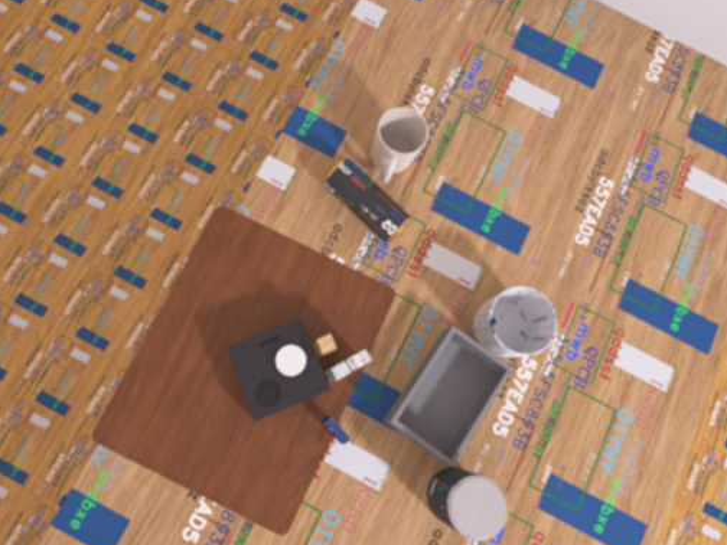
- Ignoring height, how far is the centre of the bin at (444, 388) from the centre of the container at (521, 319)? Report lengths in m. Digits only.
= 0.132
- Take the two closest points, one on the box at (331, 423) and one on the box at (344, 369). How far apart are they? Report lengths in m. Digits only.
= 0.045
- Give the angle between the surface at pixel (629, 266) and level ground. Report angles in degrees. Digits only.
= 0
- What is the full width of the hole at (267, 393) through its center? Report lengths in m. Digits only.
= 0.035
